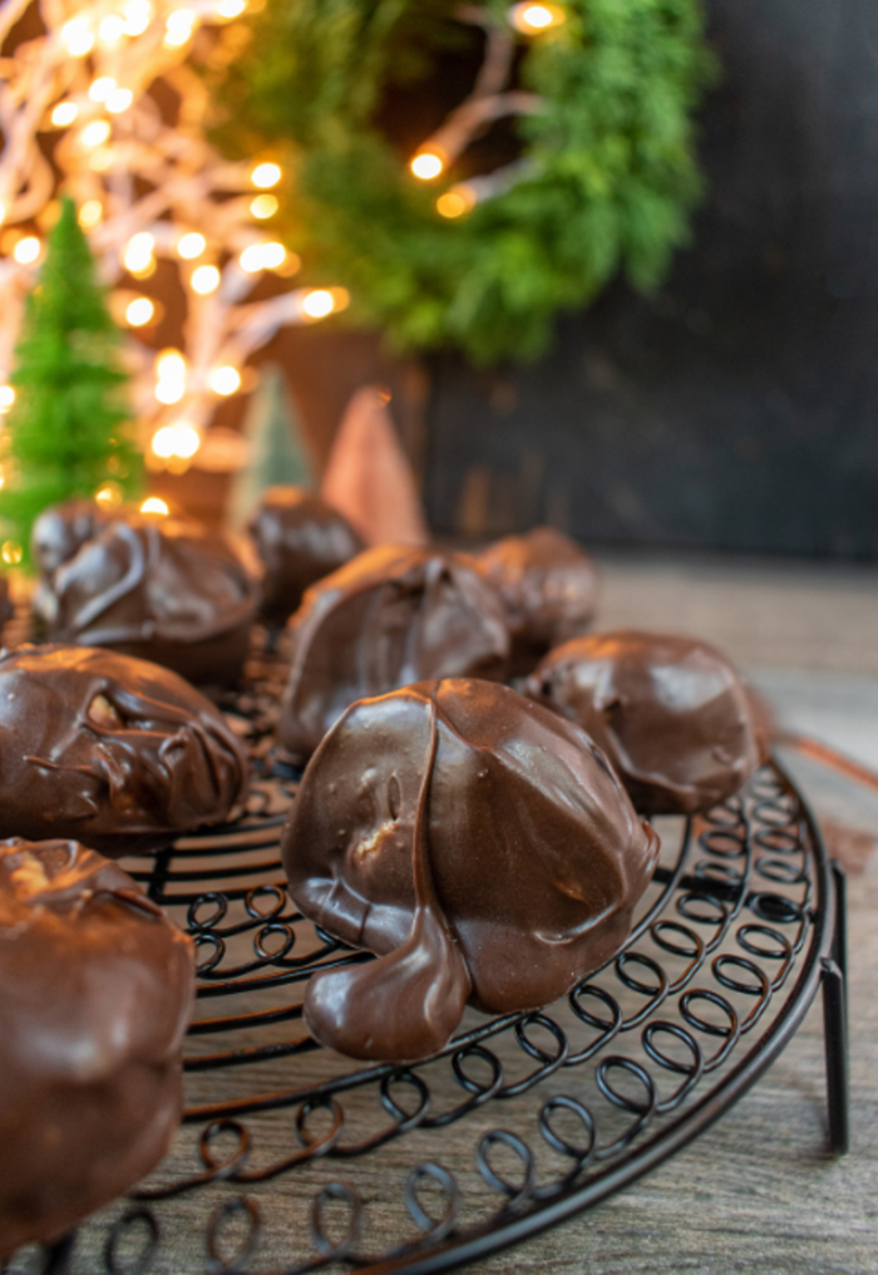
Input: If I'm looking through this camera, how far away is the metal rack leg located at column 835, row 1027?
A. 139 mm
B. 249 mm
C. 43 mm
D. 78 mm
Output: A
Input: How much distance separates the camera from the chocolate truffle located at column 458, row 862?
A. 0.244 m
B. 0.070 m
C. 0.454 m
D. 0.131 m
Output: D
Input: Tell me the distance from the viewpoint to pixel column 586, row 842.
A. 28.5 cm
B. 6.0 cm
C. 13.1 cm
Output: C
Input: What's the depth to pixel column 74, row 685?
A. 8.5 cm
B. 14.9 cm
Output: B
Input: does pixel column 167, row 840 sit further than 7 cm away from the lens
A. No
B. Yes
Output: B
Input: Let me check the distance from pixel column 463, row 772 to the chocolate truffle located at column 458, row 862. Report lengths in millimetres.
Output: 9 mm.
